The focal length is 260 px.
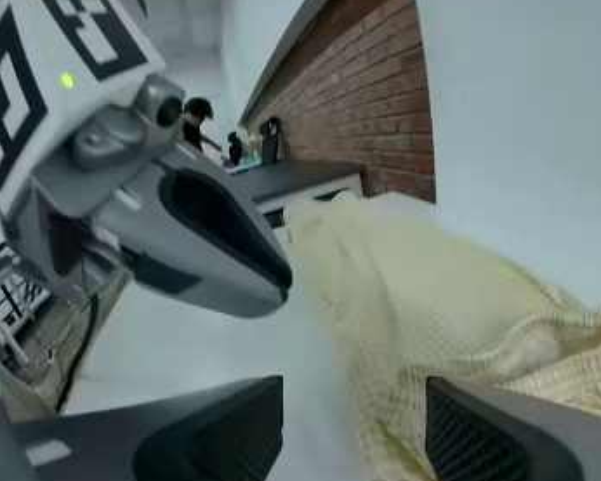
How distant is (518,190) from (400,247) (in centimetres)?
18.4

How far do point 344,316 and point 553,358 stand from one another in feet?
0.62

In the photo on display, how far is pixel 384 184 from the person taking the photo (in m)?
1.00

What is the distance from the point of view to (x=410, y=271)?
28.5cm

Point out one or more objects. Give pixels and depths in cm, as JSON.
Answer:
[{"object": "pants", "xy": [499, 318], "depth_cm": 18.2}]

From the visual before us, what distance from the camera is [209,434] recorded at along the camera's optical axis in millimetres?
57

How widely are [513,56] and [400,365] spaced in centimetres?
36.8

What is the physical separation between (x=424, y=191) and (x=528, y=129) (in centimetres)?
55.8

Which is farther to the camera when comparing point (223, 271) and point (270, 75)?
point (270, 75)

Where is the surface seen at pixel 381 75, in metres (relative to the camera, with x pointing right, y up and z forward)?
(0.248, 0.560, 0.768)

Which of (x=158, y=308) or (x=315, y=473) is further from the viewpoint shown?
(x=158, y=308)

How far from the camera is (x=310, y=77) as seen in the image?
1.32 m

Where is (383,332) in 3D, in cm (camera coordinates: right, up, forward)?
(7.1, -8.3, 21.6)

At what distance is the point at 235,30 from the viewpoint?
218.6 cm

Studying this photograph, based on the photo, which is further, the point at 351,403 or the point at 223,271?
the point at 351,403

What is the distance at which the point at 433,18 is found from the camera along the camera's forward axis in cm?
29.8

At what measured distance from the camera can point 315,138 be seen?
5.147ft

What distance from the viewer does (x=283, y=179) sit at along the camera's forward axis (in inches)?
48.87
